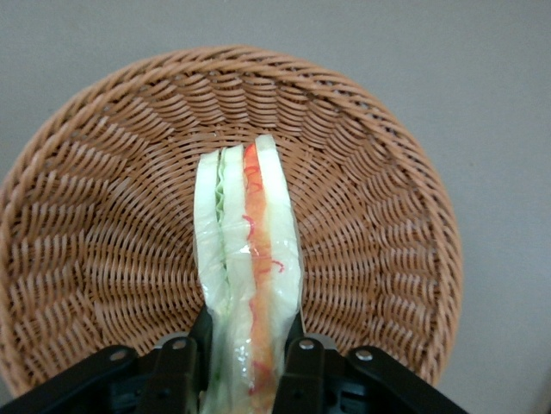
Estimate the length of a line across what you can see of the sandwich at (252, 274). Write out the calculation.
Real size ≈ 4.7 cm
Edge pixels: (198, 276), (302, 273)
Size in the image = √((302 - 198)² + (276 - 273)²) = 104 px
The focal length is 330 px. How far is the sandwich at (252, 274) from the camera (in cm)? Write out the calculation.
Depth = focal length × real size / size in the image = 330 × 4.7 / 104 = 14.9 cm
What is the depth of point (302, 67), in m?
0.195
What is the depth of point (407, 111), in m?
0.258
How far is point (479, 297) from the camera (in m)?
0.274
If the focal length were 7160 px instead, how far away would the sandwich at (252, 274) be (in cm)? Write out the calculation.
Depth = focal length × real size / size in the image = 7160 × 4.7 / 104 = 323.6 cm
